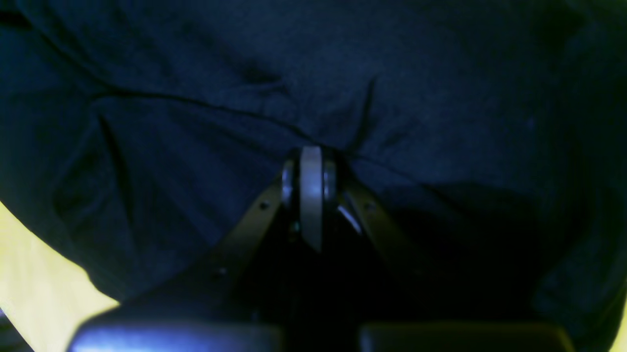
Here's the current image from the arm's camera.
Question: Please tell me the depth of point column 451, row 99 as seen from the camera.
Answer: 4.4 inches

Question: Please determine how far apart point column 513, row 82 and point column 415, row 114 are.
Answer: 1.6 inches

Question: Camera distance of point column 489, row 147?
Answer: 4.3 inches

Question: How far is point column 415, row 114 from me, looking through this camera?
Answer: 4.5 inches

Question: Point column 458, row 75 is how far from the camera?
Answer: 4.4 inches

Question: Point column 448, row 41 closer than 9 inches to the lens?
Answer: yes

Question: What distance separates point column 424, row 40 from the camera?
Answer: 4.4 inches

